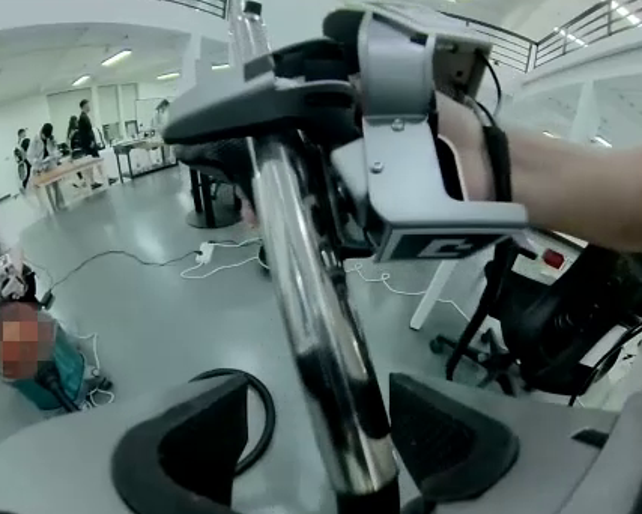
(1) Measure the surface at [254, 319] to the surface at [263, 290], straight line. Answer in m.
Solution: 0.22
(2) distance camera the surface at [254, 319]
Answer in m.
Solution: 1.13
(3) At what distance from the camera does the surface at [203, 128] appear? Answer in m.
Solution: 0.12
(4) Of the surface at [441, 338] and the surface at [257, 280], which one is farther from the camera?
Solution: surface at [257, 280]
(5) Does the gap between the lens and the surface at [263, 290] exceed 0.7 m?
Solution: yes
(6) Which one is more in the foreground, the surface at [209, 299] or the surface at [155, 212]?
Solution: surface at [209, 299]
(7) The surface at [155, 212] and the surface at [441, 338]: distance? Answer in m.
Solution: 2.67
